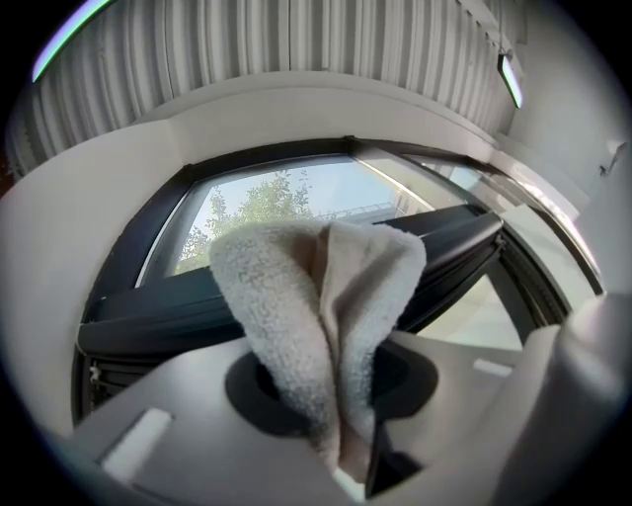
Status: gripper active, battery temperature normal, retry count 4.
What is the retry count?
The retry count is 4.

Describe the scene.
A wide-angle view shows a pale, fuzzy piece of fabric held up in front of a dark-framed window. Green leaves and bright sky show through the glass. Above the window is a ribbed, pale surface with bright lights near the edges.

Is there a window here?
Yes, there is.

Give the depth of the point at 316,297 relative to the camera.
0.077 m

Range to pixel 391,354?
0.061 m

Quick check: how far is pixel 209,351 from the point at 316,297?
0.066 m

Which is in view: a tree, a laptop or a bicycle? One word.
Tree

